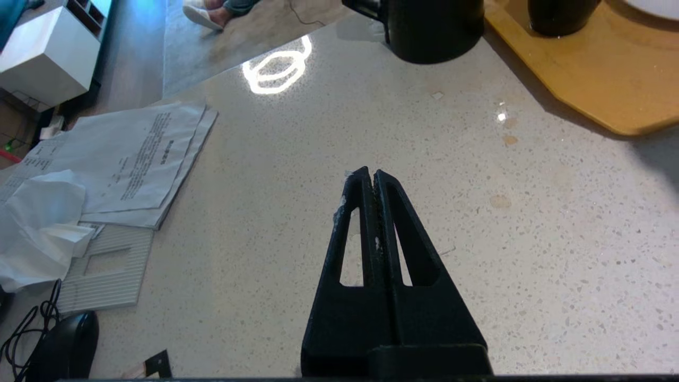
less depth (the spot at (x=317, y=38) vs the spot at (x=186, y=274))	the spot at (x=186, y=274)
excess range of the spot at (x=192, y=165) relative to the spot at (x=521, y=76)	9.1 cm
direct distance the spot at (x=186, y=274)–the spot at (x=192, y=165)	17.3 cm
est. distance the spot at (x=521, y=76) to the spot at (x=50, y=170)	78.7 cm
dist the spot at (x=50, y=209) to the spot at (x=277, y=134)	37.6 cm
farther from camera (the spot at (x=50, y=170) vs the spot at (x=50, y=209))	the spot at (x=50, y=170)
the spot at (x=277, y=134) depth (from camera)	49.3 cm
